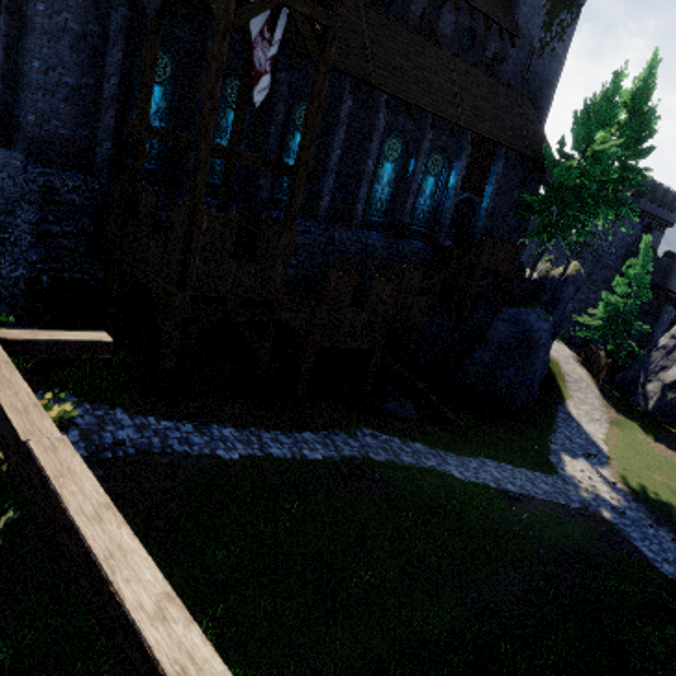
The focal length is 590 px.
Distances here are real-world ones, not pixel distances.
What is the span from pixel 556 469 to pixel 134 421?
19550 millimetres

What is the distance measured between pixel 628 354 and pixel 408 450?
43.0 metres

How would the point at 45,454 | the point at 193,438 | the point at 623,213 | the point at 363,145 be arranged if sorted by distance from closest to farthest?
1. the point at 45,454
2. the point at 193,438
3. the point at 363,145
4. the point at 623,213

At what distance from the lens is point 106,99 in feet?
64.9

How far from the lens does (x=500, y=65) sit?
34.3 metres

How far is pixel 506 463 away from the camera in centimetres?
2496

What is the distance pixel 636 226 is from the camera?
5803 cm

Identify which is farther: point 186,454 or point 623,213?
point 623,213

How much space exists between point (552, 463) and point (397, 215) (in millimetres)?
14201

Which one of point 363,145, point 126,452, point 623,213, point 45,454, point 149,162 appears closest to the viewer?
point 45,454

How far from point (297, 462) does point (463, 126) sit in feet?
65.9

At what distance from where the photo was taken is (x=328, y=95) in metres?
24.8

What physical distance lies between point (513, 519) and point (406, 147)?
1763cm

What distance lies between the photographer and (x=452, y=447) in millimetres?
24092

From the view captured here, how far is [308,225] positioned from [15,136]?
10.6 meters

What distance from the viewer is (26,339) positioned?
5954 mm

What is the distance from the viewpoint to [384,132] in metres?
27.1

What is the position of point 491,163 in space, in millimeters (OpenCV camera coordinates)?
(8494, -9352, 32150)

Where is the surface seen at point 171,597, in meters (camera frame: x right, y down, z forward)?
(-0.81, 1.30, 2.96)

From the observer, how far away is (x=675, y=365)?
40.8m

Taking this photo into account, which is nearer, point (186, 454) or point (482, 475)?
point (186, 454)

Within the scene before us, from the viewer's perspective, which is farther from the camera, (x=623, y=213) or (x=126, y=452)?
(x=623, y=213)

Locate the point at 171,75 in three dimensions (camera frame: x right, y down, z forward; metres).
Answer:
(-5.42, -8.70, 21.14)
